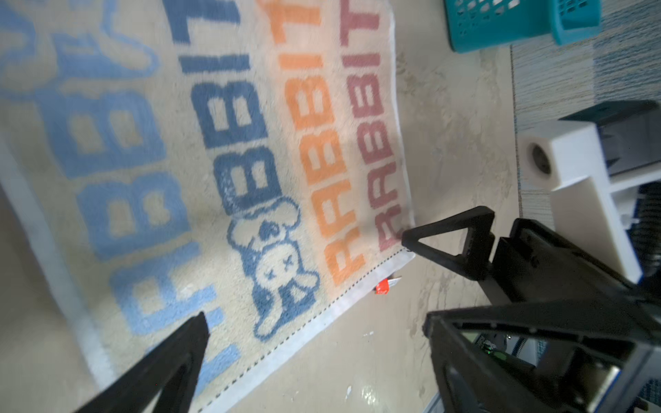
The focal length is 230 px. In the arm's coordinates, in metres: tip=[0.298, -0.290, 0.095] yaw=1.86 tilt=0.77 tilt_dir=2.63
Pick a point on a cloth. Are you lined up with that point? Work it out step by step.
Cloth: at (203, 169)
Where the gripper would land if lowered straight down: (249, 283)
Gap right in the picture ≈ -0.030 m
Gap up in the picture ≈ 0.070 m
Picture right, in the arm's axes = (cos(yaw), sin(yaw)) = (cos(1.86), sin(1.86)) = (-0.285, 0.958)
Picture up, in the arm's axes = (-sin(yaw), cos(yaw)) = (-0.958, -0.285)
Move = gap right * picture right + gap up * picture up = -0.030 * (-0.285, 0.958) + 0.070 * (-0.958, -0.285) = (-0.059, -0.049) m
New position = tip + move = (0.298, -0.290) + (-0.059, -0.049) = (0.239, -0.339) m
Length of the move = sqrt((-0.059)^2 + (-0.049)^2) = 0.077 m
Lined up (within 0.02 m)? 0.077 >= 0.02, so no
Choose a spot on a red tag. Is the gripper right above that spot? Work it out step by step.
Red tag: at (382, 287)
Where the gripper would land if lowered straight down: (249, 283)
Gap right in the picture ≈ 0.138 m
Gap up in the picture ≈ -0.027 m
Picture right, in the arm's axes = (cos(yaw), sin(yaw)) = (cos(1.86), sin(1.86)) = (-0.285, 0.958)
Picture up, in the arm's axes = (-sin(yaw), cos(yaw)) = (-0.958, -0.285)
Move = gap right * picture right + gap up * picture up = 0.138 * (-0.285, 0.958) + (-0.027) * (-0.958, -0.285) = (-0.013, 0.140) m
New position = tip + move = (0.298, -0.290) + (-0.013, 0.140) = (0.285, -0.150) m
Length of the move = sqrt((-0.013)^2 + 0.140^2) = 0.141 m
Lined up (within 0.02 m)? 0.141 >= 0.02, so no
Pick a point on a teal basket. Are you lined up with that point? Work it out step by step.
Teal basket: at (485, 23)
Where the gripper would land if lowered straight down: (249, 283)
Gap right in the picture ≈ 0.254 m
Gap up in the picture ≈ 0.247 m
Picture right, in the arm's axes = (cos(yaw), sin(yaw)) = (cos(1.86), sin(1.86)) = (-0.285, 0.958)
Picture up, in the arm's axes = (-sin(yaw), cos(yaw)) = (-0.958, -0.285)
Move = gap right * picture right + gap up * picture up = 0.254 * (-0.285, 0.958) + 0.247 * (-0.958, -0.285) = (-0.309, 0.173) m
New position = tip + move = (0.298, -0.290) + (-0.309, 0.173) = (-0.011, -0.117) m
Length of the move = sqrt((-0.309)^2 + 0.173^2) = 0.354 m
Lined up (within 0.02 m)? 0.354 >= 0.02, so no
